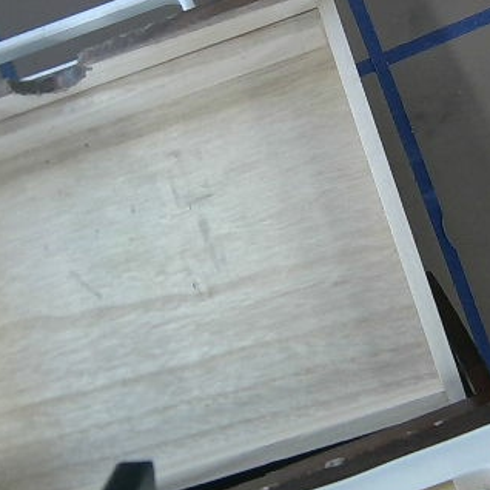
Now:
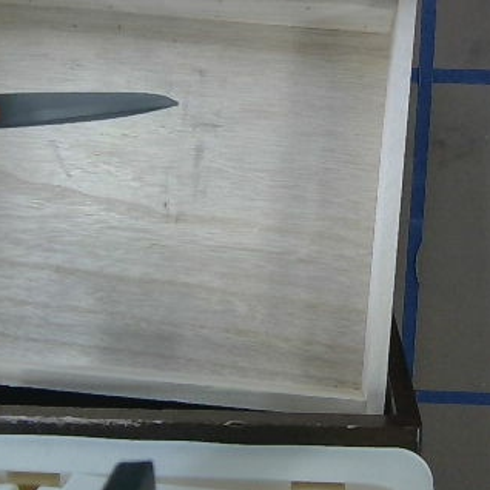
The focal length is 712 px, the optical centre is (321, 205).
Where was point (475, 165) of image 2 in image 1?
[460, 122]
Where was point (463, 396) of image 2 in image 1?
out of view
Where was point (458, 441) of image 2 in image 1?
out of view
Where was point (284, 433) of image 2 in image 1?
[381, 453]
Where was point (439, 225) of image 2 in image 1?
[452, 190]
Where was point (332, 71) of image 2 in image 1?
[290, 101]
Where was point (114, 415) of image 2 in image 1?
out of view
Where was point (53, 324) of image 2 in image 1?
[142, 433]
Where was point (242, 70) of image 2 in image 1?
[210, 135]
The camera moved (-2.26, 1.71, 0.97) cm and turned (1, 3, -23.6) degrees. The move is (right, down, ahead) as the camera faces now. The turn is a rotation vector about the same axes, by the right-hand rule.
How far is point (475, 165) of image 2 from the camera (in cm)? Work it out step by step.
In image 1: (460, 122)
Lens distortion: small
Corrected for the turn = (460, 122) rotated by (-1, -3, 23.6) degrees = (441, 189)
Disparity in x = 441 - 475 = -34 px
Pixels from centre = 441 - 321 = 120 px
Depth = (focal length * move right - pixels from centre * move ahead) / disparity = (712 * (-2.26) - 120 * 0.97) / (-34) = (-1609.12 - 116.4) / (-34) = -1725.52 / (-34) = 50.8 cm
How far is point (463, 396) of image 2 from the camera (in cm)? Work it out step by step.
In image 1: out of view, so can't triangulate
Depth ~ 54.2 cm
